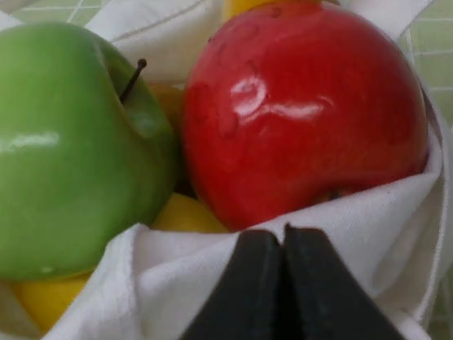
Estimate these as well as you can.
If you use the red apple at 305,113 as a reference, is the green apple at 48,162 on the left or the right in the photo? left
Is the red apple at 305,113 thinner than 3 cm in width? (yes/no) no
